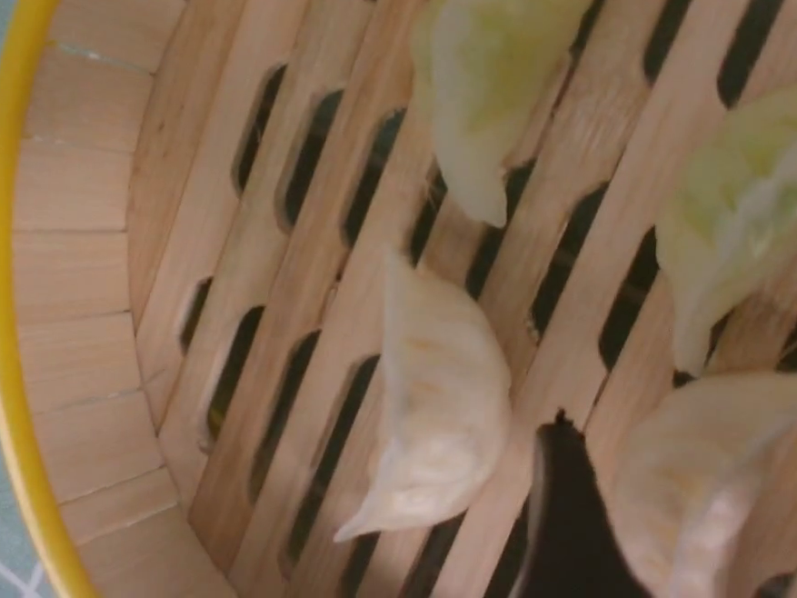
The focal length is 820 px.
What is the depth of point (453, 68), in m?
0.155
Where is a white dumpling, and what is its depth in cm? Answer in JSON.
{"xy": [443, 360], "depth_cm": 15.6}
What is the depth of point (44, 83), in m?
0.164
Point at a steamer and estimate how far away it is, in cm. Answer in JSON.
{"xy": [208, 169], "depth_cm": 18.7}
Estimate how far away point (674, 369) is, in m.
0.147
